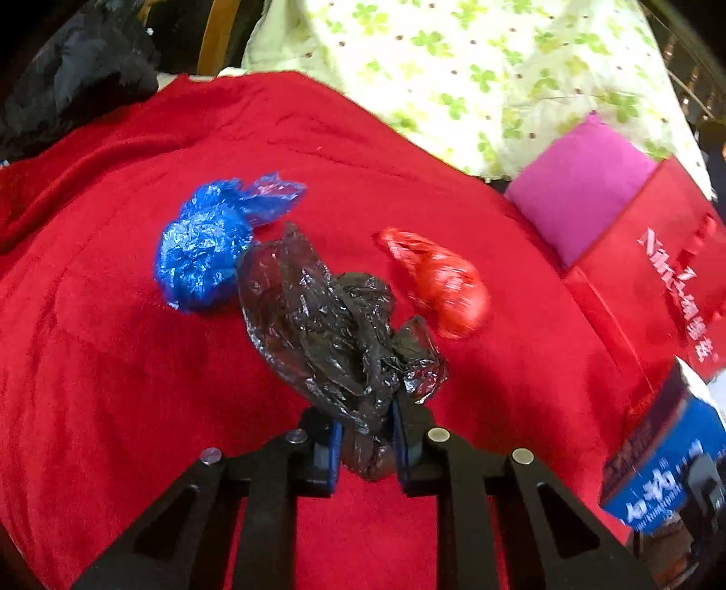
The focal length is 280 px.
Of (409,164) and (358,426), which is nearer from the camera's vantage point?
(358,426)

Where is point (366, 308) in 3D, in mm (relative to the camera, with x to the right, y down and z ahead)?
(2, -1, 113)

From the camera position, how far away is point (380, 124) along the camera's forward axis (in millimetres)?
491

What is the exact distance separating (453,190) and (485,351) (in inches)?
12.91

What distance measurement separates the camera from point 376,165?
15.48 inches

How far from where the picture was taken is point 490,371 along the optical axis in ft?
0.713

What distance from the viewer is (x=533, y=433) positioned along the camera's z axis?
0.191m

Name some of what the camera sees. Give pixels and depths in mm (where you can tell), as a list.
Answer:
- crumpled black plastic bag (331, 331): 96 mm
- crumpled blue bag (203, 254): 140 mm
- red paper shopping bag (658, 282)
- pink cushion (576, 200): 405 mm
- green floral quilt (454, 68)

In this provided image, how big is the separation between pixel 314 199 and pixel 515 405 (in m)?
0.290

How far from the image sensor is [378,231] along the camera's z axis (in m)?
0.288

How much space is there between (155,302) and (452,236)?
0.324 metres

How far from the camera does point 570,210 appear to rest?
422 mm

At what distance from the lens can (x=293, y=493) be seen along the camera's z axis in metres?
0.061

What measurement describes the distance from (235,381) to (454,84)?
922mm

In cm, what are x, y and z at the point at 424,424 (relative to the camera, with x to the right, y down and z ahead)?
(2.1, 3.8, 8.6)

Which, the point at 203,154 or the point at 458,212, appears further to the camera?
the point at 458,212

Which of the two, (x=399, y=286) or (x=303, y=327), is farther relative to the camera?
(x=399, y=286)

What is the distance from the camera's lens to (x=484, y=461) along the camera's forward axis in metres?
0.067
